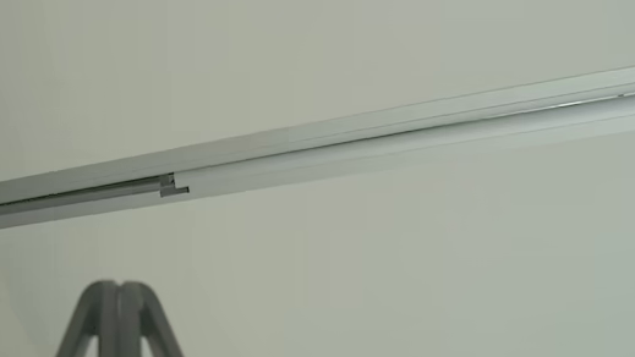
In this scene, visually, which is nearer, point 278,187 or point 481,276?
point 278,187

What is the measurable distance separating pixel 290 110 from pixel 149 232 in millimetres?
226

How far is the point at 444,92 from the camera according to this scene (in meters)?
0.744

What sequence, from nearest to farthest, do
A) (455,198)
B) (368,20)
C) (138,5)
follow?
1. (138,5)
2. (368,20)
3. (455,198)

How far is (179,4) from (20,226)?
1.103 ft

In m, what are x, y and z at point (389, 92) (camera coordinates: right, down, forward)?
(0.073, -0.093, 0.731)

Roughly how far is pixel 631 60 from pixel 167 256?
0.556 meters

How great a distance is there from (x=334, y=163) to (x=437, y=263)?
197mm

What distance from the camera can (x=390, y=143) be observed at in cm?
76.0

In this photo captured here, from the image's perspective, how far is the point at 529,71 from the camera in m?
0.755

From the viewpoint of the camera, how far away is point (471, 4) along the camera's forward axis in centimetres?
71.4

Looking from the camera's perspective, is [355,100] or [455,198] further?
[455,198]

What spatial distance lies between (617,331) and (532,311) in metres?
0.125

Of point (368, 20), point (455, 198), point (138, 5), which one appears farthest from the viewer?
point (455, 198)

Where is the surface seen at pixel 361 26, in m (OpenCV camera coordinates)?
(0.040, -0.159, 0.697)

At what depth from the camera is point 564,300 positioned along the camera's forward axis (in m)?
0.887

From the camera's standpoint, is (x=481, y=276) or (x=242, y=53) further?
(x=481, y=276)

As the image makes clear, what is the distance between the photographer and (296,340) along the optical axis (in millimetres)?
839

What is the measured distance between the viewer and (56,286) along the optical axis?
74.0 cm

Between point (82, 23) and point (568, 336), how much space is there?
2.466 feet

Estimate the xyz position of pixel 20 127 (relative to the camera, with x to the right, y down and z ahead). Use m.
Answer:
(-0.341, -0.067, 0.654)

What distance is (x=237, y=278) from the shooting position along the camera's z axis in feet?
2.580

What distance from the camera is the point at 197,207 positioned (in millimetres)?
739
